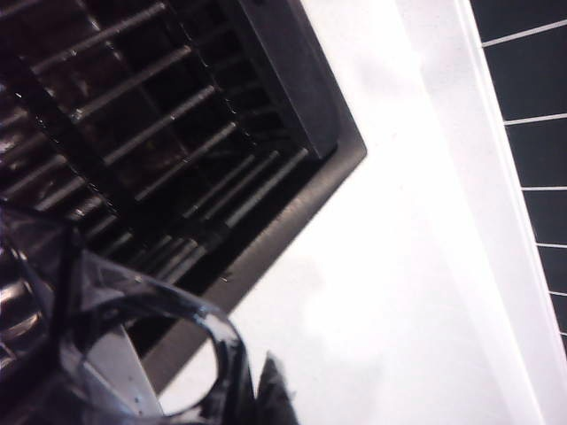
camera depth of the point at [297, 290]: 11.3 inches
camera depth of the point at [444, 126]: 15.7 inches
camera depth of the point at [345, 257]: 12.6 inches
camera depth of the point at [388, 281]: 14.2 inches
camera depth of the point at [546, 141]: 14.3 inches
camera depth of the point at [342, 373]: 12.7 inches
